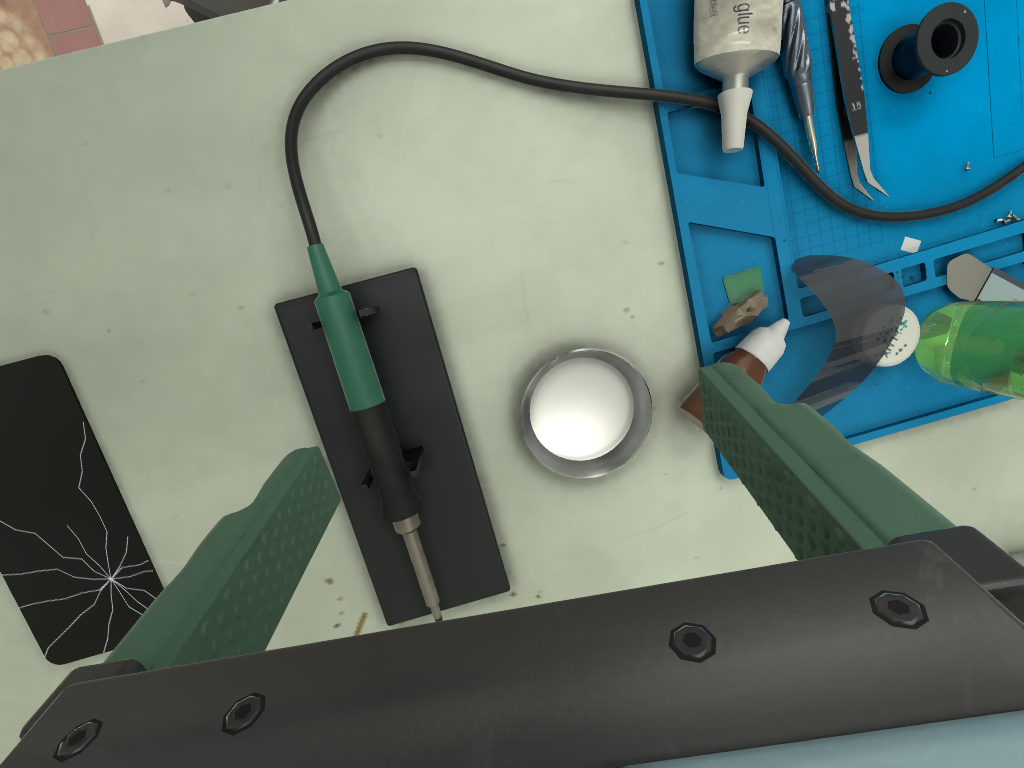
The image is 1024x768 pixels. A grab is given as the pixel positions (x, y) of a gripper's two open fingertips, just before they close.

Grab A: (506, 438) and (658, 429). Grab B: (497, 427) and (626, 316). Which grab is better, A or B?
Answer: A

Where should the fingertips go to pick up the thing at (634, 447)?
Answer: [[521, 465], [645, 352]]

